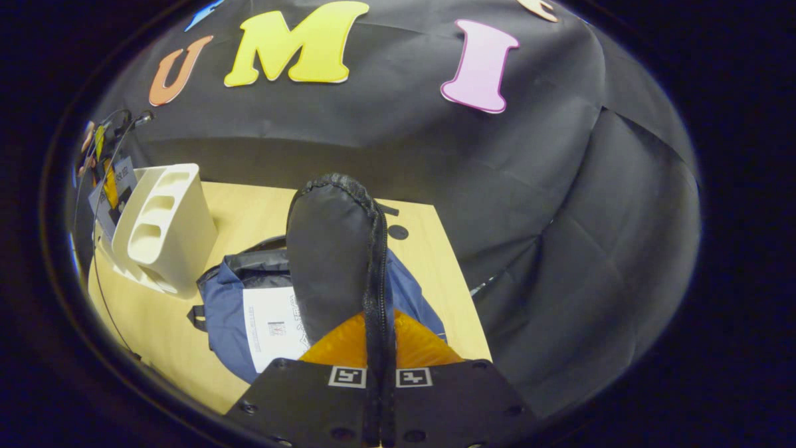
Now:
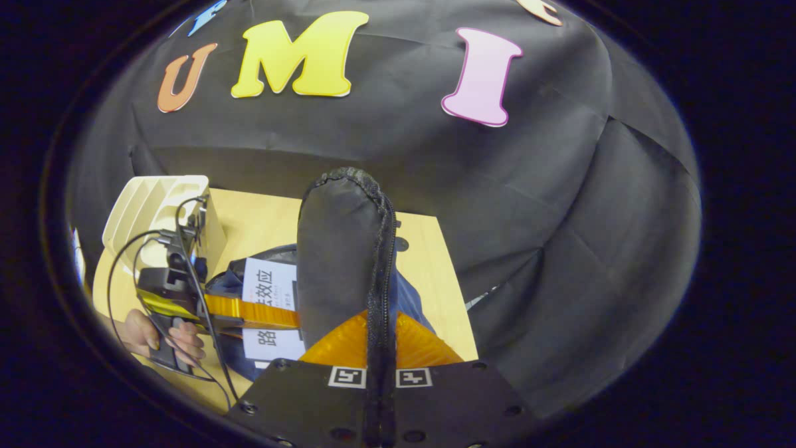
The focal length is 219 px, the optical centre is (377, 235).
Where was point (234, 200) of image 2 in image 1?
[224, 192]
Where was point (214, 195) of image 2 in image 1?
[204, 187]
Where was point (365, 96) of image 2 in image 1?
[363, 82]
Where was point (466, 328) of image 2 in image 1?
[471, 314]
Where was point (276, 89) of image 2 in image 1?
[271, 77]
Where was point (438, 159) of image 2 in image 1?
[437, 145]
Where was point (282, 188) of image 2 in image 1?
[276, 175]
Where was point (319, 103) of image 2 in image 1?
[316, 90]
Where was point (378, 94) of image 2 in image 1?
[376, 80]
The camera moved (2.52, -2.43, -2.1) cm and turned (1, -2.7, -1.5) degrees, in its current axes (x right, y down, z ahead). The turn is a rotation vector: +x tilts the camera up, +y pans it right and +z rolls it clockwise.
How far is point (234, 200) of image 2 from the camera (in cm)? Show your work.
In image 1: (224, 192)
Lens distortion: too large to triangulate
Estimated depth ≈ 62.0 cm
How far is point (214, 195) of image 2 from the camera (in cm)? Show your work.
In image 1: (204, 187)
Lens distortion: too large to triangulate
Estimated depth ≈ 61.9 cm
